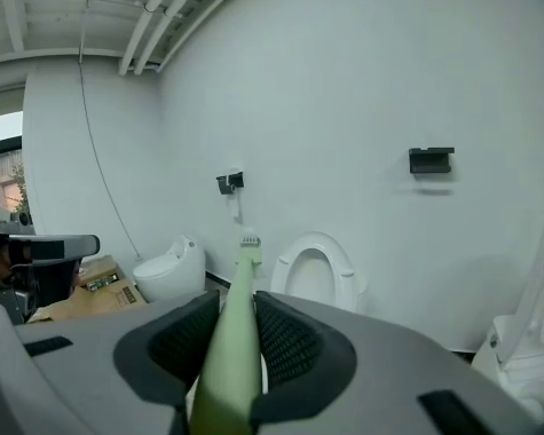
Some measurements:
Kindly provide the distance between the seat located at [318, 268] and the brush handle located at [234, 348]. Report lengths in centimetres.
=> It comes to 66.6 cm.
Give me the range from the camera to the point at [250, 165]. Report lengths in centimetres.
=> Around 111.9 cm.
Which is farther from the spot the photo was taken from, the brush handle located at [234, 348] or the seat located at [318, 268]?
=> Probably the seat.
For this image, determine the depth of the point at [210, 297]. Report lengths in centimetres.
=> Estimated at 9.8 cm.
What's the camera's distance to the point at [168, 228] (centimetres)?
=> 181.2 cm, roughly.
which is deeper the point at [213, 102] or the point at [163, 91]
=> The more distant is the point at [163, 91].
